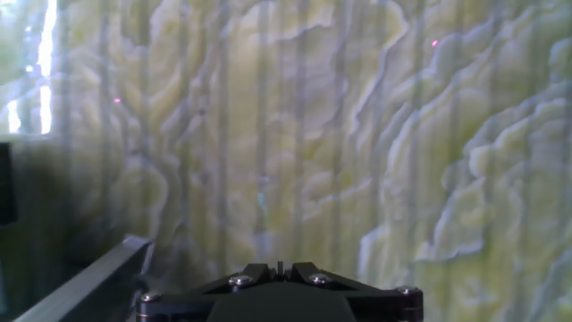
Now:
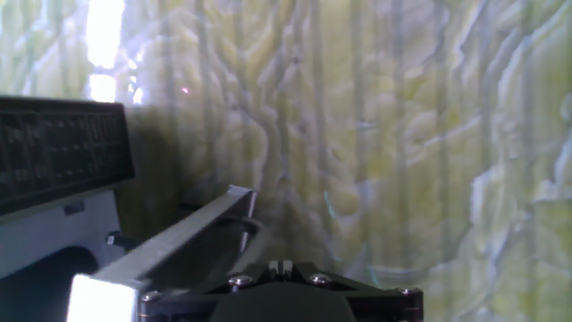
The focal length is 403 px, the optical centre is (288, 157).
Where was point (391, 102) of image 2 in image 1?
[292, 160]
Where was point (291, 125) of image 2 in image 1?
[193, 174]
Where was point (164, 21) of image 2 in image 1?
[65, 58]
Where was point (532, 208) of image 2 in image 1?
[412, 266]
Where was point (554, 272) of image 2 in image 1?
out of view
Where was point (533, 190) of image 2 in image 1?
[414, 250]
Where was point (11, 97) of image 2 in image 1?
out of view
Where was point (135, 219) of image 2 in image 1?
[18, 262]
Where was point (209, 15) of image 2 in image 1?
[114, 58]
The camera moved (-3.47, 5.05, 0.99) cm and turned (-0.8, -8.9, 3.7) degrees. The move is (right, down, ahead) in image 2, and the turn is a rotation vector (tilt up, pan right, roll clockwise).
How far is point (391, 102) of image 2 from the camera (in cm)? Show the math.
Same point in image 1: (292, 160)
Lens distortion: small
Without the rotation = (292, 160) rotated by (0.8, 8.9, -3.7) degrees = (355, 152)
Parallax in y = 152 - 102 = 50 px
Pixels from centre = 152 - 157 = -5 px
Depth = (focal length * move down - pixels from centre * move ahead) / parallax = (403 * 5.05 - (-5) * 0.99) / 50 = (2035.15 - (-4.95)) / 50 = 2040.1 / 50 = 40.8 cm
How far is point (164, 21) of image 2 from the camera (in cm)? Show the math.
Same point in image 1: (65, 58)
Lens distortion: small
Without the rotation = (65, 58) rotated by (0.8, 8.9, -3.7) degrees = (135, 71)
Parallax in y = 71 - 21 = 50 px
Pixels from centre = 71 - 157 = -86 px
Depth = (focal length * move down - pixels from centre * move ahead) / parallax = (403 * 5.05 - (-86) * 0.99) / 50 = (2035.15 - (-85.14)) / 50 = 2120.29 / 50 = 42.4 cm
